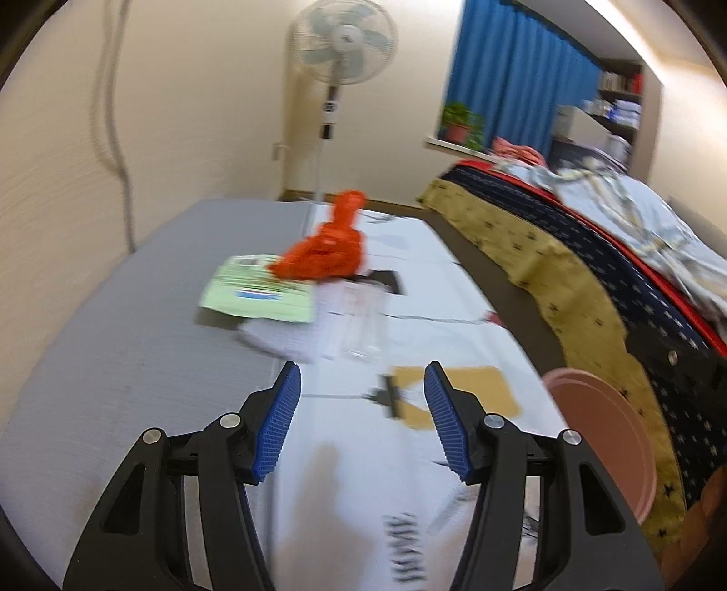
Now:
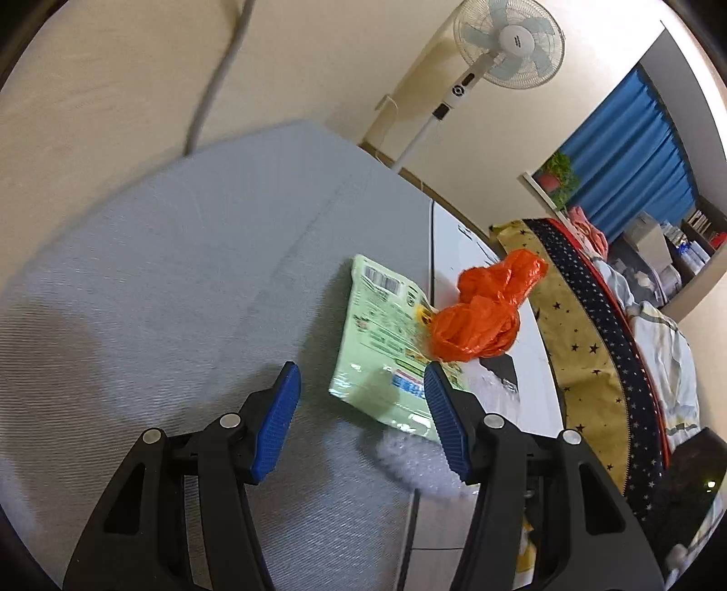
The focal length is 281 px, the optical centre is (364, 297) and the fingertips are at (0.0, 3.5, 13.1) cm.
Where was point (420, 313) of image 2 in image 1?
[269, 265]
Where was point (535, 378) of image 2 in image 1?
[433, 277]
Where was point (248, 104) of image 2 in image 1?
[155, 211]
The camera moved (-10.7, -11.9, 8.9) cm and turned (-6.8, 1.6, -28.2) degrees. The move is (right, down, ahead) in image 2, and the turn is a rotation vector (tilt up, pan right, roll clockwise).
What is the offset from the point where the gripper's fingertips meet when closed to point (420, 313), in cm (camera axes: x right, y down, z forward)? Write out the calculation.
In image 1: (269, 265)
Lens distortion: small
Without the rotation = (269, 265) rotated by (6.8, -1.6, 28.2) degrees = (293, 186)
Shift in x = 293 - 420 = -127 px
Pixels from centre = 293 - 364 = -71 px
Depth = (focal length * move right - pixels from centre * move ahead) / shift = (281 * (-10.7) - (-71) * 8.9) / (-127) = (-3006.7 - (-631.9)) / (-127) = -2374.8 / (-127) = 18.7 cm
Right of the camera = (x - centre x) * depth / focal length = (420 - 364) * 18.7 / 281 = 3.7 cm
Down from the camera = (y - centre y) * depth / focal length = (313 - 297) * 18.7 / 281 = 1.1 cm
From the fingertips = (right, down, depth) - fingertips = (3.7, 1.1, 18.7) - (0.0, 3.5, 13.1) = (3.7, -2.4, 5.6) cm
Between the fingers? no
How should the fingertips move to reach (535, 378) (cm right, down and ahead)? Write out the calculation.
In image 1: (433, 277)
Lens distortion: too large to triangulate
Estimated depth: about 27.8 cm
Right of the camera: about 20.4 cm
Down from the camera: about 9.6 cm
From the fingertips = (right, down, depth) - fingertips = (20.4, 9.6, 27.8) - (0.0, 3.5, 13.1) = (20.4, 6.1, 14.7) cm
Between the fingers? no
